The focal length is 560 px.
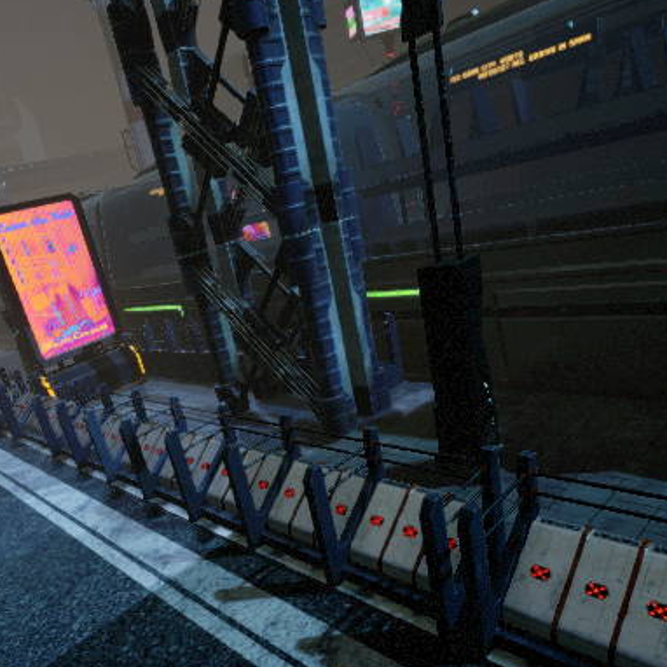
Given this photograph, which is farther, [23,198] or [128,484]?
[23,198]

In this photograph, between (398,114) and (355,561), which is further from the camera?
(398,114)

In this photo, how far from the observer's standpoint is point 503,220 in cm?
888

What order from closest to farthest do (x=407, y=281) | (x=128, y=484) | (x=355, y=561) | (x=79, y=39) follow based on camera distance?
(x=355, y=561)
(x=128, y=484)
(x=407, y=281)
(x=79, y=39)

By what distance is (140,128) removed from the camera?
1231 inches

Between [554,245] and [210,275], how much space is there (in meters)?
5.10

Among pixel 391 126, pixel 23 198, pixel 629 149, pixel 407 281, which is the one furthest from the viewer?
pixel 23 198

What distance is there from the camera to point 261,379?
416 inches

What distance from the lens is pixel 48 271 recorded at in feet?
74.9

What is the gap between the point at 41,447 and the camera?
1060 centimetres

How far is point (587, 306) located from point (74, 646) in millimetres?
7598

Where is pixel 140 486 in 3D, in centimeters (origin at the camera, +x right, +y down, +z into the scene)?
(-278, 219, 747)

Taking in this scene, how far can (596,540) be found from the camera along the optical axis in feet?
14.0

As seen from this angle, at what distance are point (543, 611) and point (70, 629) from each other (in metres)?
4.45

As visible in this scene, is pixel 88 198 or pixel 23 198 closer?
pixel 88 198

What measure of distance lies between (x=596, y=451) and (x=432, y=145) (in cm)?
522

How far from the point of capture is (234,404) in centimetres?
998

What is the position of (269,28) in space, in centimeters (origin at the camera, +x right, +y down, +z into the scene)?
(-85, -356, 729)

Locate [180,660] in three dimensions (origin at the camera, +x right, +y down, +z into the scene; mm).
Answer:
(-1355, 2926, 4464)

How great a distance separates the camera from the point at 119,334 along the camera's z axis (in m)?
14.2

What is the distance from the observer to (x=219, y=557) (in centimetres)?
592

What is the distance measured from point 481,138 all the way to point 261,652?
738cm

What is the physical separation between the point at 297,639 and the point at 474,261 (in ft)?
13.7
